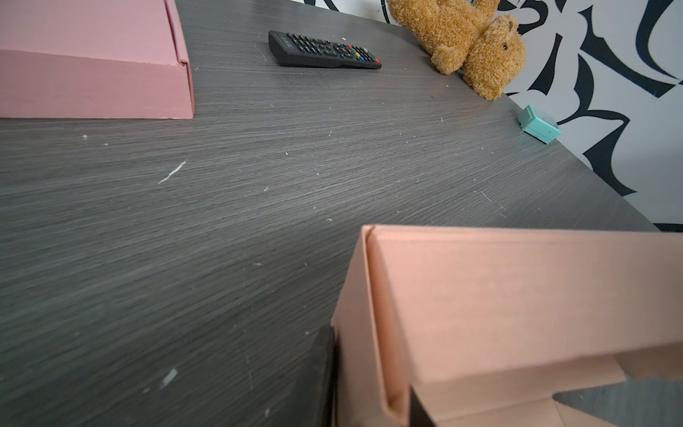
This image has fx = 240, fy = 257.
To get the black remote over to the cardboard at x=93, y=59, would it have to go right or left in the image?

left

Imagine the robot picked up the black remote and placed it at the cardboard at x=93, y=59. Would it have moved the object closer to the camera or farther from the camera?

closer

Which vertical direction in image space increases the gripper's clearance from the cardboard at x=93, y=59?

down

